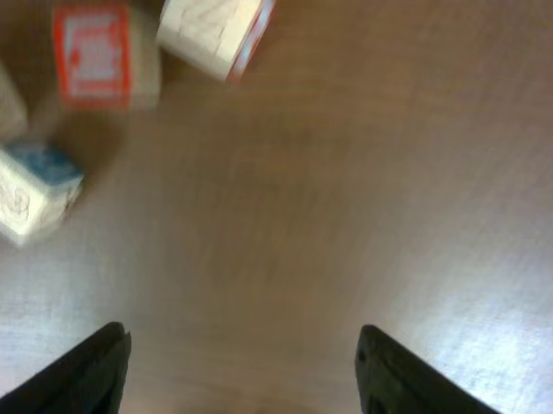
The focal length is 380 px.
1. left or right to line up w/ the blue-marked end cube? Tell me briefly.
Easy: left.
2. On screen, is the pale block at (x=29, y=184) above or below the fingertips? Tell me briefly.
The pale block at (x=29, y=184) appears above the fingertips in the shot.
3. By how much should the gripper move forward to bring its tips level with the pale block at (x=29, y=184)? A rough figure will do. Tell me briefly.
8 centimetres.
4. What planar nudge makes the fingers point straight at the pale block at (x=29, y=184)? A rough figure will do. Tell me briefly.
Roughly 9 centimetres to the left and 1 centimetre up.
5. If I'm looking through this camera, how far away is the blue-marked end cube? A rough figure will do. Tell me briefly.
17 centimetres from the camera.
